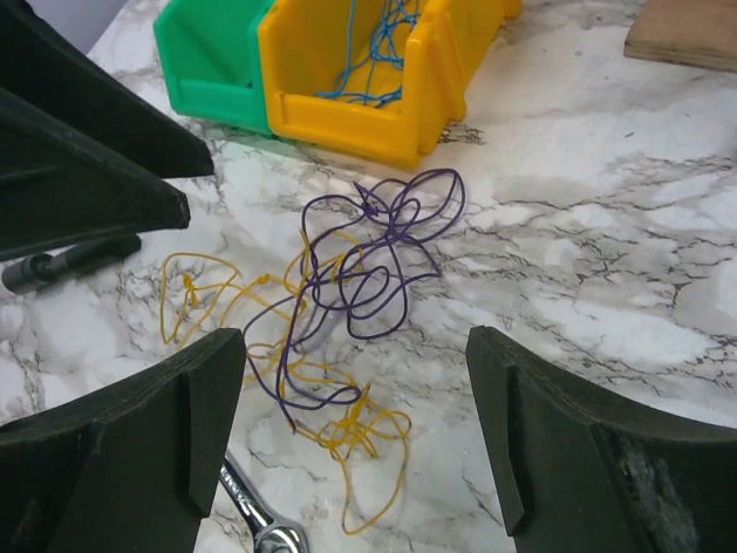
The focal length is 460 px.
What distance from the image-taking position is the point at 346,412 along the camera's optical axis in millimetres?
250

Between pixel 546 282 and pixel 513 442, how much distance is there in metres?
0.147

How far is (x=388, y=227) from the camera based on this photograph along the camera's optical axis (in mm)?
288

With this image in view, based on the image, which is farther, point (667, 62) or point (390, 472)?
point (667, 62)

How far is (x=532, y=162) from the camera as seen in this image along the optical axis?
266 millimetres

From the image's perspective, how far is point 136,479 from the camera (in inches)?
3.24

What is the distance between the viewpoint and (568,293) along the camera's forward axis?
0.228 m

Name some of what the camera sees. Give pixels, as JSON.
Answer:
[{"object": "separate blue cable", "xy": [373, 49]}, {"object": "cables", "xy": [348, 294]}]

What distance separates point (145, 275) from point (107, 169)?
0.243 meters

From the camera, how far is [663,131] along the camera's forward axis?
0.793ft

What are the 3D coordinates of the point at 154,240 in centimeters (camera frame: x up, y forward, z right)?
(2.9, 37.5, -17.4)

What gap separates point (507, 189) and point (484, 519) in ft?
0.569

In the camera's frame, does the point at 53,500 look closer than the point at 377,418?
Yes

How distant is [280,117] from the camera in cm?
31.0

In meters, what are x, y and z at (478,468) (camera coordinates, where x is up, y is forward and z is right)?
(-0.089, 0.213, 0.051)

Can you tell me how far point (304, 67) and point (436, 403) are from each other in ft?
0.782

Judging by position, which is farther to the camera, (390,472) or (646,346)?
(390,472)

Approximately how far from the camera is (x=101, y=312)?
0.365 meters
